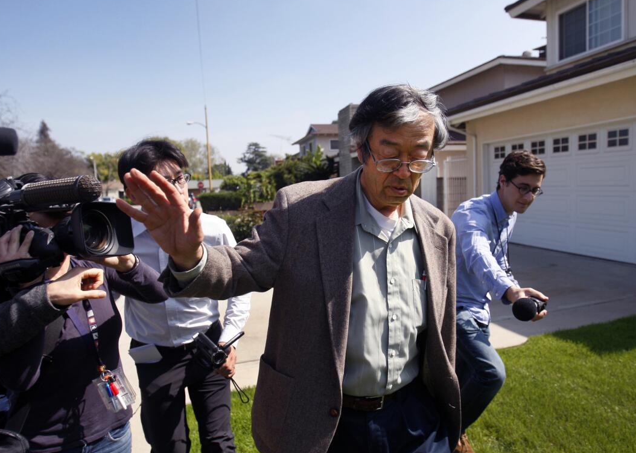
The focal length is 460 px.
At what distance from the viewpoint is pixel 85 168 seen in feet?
136

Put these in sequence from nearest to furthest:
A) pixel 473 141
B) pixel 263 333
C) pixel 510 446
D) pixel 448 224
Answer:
pixel 448 224
pixel 510 446
pixel 263 333
pixel 473 141

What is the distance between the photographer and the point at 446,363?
1.87 metres

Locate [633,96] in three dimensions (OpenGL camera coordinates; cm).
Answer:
(533, 220, -795)

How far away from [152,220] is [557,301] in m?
6.24

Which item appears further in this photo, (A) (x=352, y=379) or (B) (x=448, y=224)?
(B) (x=448, y=224)

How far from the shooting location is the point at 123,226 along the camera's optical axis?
161 cm

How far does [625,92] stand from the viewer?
8074 mm

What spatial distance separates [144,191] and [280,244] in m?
0.57

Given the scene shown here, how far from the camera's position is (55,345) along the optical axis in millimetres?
1729

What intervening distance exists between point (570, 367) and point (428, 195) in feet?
28.2

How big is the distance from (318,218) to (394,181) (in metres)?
0.33

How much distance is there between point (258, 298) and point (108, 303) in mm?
5455

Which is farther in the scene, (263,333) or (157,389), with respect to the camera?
(263,333)

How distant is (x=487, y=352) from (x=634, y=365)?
234 cm

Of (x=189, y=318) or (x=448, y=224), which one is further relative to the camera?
(x=189, y=318)

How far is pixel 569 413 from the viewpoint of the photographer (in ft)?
11.3

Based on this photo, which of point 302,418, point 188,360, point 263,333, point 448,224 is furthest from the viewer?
point 263,333

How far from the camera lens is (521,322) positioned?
564 centimetres

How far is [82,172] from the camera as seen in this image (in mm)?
35411

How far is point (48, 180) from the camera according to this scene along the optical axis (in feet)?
4.80

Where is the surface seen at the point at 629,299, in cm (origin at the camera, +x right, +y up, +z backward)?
(408, -96, -613)

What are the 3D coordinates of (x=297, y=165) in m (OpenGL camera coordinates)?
(-0.84, 2.45, -18.38)
